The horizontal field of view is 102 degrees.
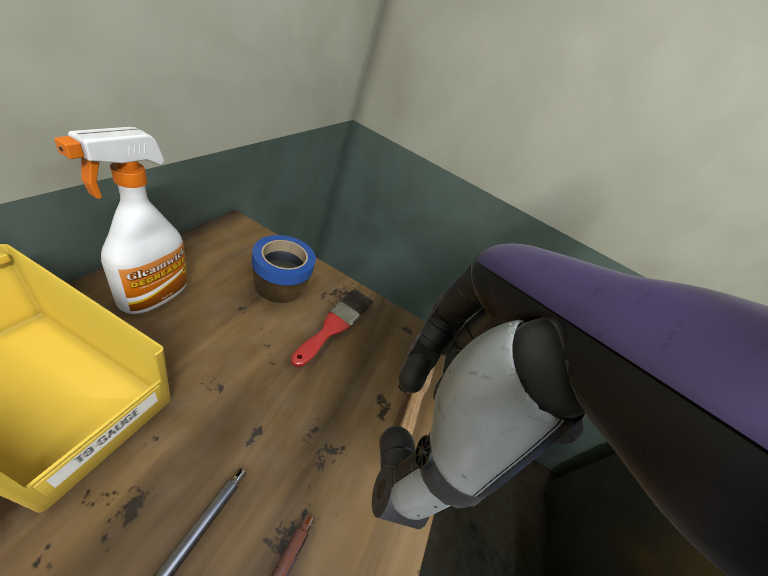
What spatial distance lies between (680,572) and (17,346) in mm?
1518

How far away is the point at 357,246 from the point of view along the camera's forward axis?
131.3 centimetres

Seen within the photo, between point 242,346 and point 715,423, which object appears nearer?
point 715,423

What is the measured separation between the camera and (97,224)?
1.559ft

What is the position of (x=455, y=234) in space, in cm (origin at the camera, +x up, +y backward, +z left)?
(19.2, -111.3, -25.7)

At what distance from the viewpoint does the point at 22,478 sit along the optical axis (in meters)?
0.318

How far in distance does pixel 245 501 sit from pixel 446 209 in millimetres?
962

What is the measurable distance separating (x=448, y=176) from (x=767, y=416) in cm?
104.2

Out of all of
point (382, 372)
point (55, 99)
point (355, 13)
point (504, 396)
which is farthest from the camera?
point (355, 13)

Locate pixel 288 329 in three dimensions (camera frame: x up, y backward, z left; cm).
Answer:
(-7.5, -55.8, 17.2)

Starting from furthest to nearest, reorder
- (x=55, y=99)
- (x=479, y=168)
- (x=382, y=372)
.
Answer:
(x=479, y=168) → (x=382, y=372) → (x=55, y=99)

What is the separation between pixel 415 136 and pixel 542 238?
0.525 meters

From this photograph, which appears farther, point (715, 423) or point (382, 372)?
point (382, 372)

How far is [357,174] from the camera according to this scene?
113.9 centimetres

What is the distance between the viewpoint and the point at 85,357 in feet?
1.357

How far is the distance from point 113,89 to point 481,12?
2.710 ft

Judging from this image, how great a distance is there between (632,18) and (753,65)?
26.5 centimetres

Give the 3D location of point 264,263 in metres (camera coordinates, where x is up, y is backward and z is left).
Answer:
(0.043, -0.539, 0.208)

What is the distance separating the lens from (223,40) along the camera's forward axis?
500mm

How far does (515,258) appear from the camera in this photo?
0.532 ft

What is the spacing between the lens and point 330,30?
71.2 cm

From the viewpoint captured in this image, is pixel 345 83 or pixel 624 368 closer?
pixel 624 368

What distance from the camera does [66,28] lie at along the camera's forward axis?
0.337m
